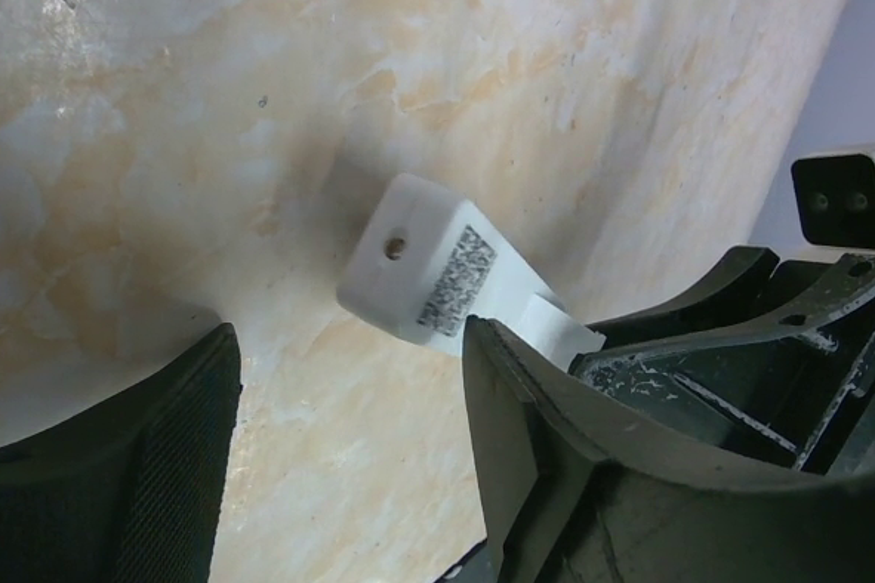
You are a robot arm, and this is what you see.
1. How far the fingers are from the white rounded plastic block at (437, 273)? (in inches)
approximately 0.9 inches
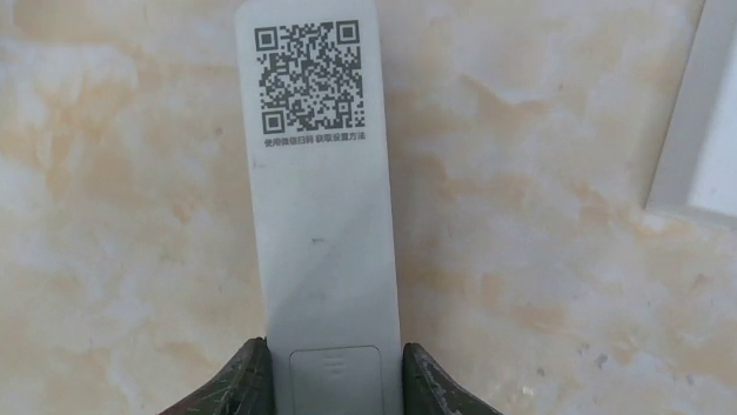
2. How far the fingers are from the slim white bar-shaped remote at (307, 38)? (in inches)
approximately 3.3 inches
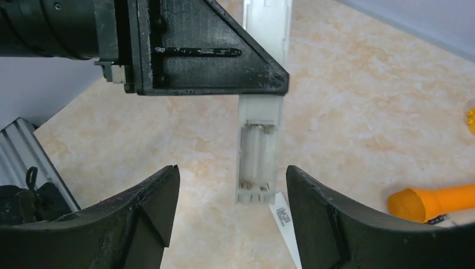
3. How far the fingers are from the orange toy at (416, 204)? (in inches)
approximately 12.4 inches
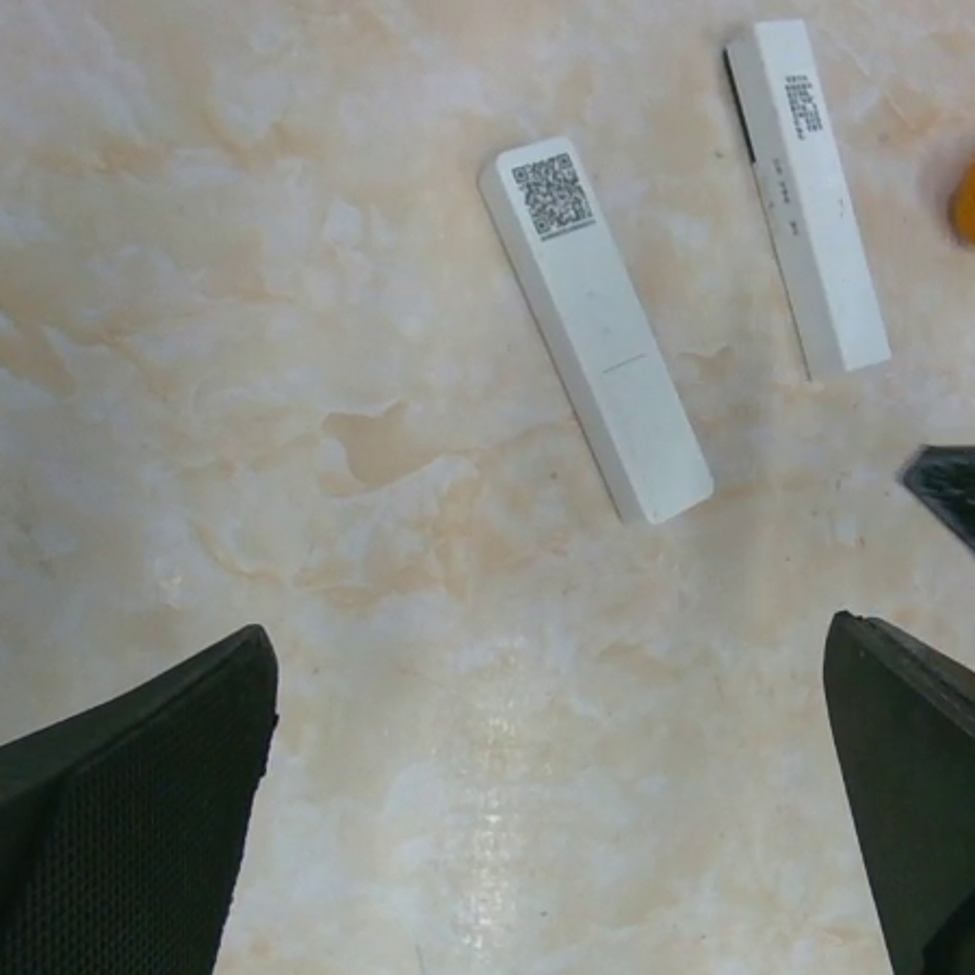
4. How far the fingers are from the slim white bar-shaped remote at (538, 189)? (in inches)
approximately 9.7 inches
